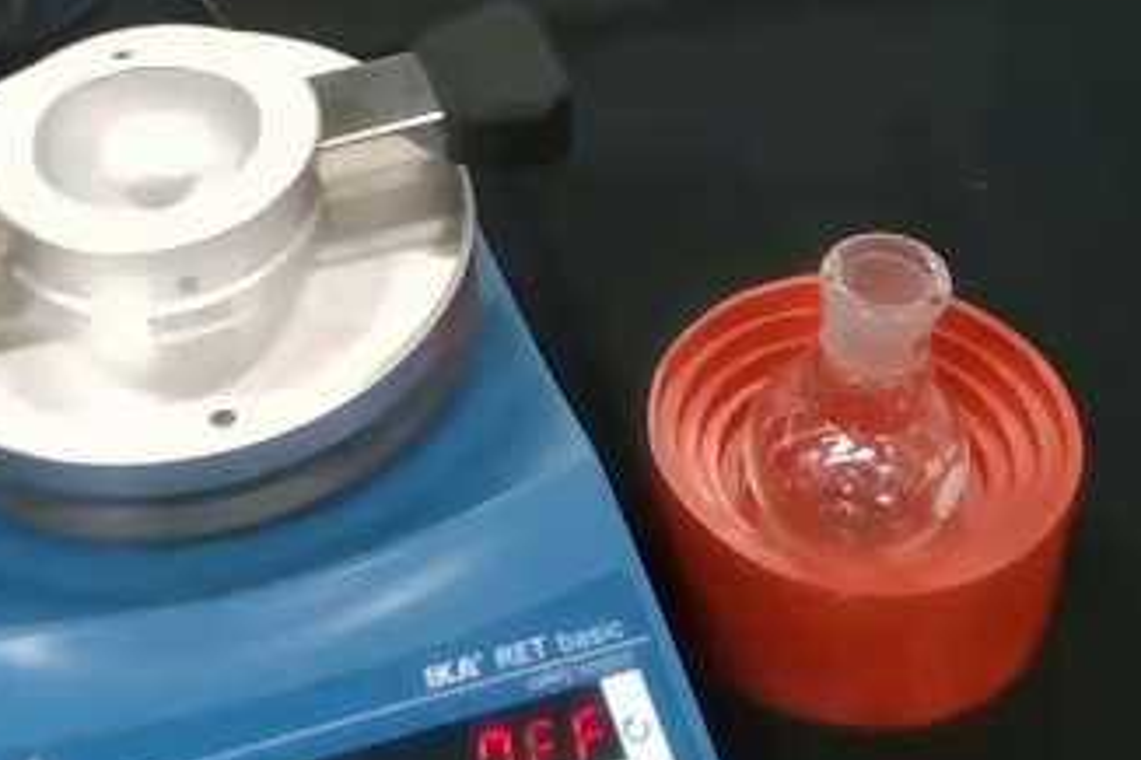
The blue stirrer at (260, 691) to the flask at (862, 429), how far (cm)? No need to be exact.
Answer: 14 centimetres
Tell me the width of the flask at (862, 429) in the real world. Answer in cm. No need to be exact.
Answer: 4 centimetres
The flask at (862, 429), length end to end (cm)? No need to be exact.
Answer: 7 centimetres
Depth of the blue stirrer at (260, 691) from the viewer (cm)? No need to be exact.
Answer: 44 centimetres
